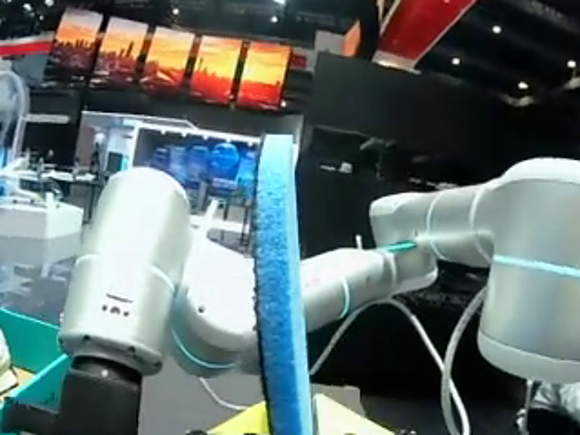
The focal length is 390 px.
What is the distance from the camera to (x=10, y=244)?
3765mm

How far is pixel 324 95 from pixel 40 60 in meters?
5.856

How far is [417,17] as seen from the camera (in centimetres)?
440.0

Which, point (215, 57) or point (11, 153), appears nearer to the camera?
point (11, 153)

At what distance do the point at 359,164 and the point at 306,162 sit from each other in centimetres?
35.0

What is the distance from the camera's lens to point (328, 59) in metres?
2.195

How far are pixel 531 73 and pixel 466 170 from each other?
493.7cm

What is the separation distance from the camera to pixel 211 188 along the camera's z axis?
5878mm

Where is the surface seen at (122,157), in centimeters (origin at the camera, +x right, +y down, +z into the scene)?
(-263.1, -98.4, 562.3)

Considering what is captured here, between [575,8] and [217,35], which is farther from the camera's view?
[217,35]

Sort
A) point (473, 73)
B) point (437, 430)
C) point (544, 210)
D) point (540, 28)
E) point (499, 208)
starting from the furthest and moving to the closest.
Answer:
point (473, 73), point (540, 28), point (437, 430), point (499, 208), point (544, 210)

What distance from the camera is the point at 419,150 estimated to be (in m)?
2.301

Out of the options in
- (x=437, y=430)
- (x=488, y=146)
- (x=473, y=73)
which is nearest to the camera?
(x=437, y=430)

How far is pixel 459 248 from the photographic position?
0.372m

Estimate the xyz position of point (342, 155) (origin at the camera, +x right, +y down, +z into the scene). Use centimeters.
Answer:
(34.3, -41.2, 251.4)

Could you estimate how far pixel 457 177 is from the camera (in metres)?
2.496

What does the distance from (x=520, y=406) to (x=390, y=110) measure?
7.558ft

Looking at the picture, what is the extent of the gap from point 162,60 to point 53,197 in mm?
2783

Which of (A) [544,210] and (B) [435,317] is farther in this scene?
(B) [435,317]

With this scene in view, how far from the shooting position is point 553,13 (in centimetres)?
393.3

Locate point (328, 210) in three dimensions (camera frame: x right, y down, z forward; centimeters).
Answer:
(23.5, -4.6, 238.0)

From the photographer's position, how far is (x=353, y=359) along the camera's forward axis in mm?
2320

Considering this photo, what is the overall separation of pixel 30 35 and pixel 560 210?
7.820 metres
